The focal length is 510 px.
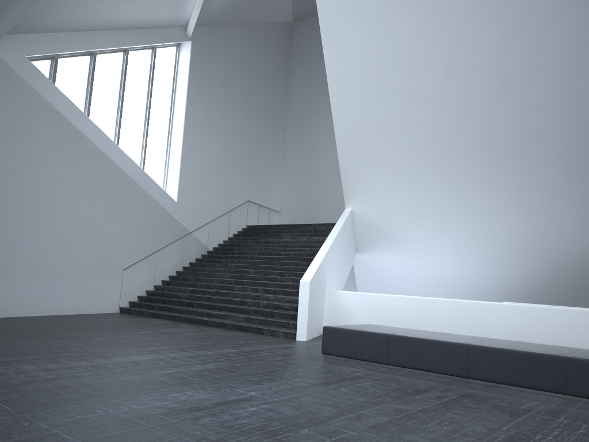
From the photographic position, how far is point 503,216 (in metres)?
12.8

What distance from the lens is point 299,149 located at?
25.3 m

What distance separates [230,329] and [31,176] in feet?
19.8

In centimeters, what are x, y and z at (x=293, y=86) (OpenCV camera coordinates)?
(-4, -691, 2613)

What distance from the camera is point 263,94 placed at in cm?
2369

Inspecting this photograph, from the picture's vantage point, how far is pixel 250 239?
20162 mm

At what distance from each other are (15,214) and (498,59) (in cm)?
1106

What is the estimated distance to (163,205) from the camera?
55.6 feet

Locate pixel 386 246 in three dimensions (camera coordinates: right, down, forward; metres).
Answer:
(3.07, 0.85, 16.95)

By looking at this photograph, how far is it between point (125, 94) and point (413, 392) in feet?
44.1

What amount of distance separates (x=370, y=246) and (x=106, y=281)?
337 inches

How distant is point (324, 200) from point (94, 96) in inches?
469

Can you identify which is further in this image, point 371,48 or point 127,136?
point 127,136

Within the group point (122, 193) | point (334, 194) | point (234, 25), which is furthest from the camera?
point (334, 194)

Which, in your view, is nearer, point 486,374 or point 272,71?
point 486,374

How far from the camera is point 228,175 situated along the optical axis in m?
20.9

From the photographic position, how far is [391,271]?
1786 cm

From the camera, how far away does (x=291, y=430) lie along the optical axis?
425cm

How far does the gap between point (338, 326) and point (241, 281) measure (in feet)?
24.1

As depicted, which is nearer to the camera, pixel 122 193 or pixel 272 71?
pixel 122 193

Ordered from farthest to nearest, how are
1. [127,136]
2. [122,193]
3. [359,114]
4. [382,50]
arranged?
1. [127,136]
2. [122,193]
3. [359,114]
4. [382,50]

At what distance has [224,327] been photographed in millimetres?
12340

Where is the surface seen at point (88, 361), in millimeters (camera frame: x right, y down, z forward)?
(-2747, 1871, 6815)
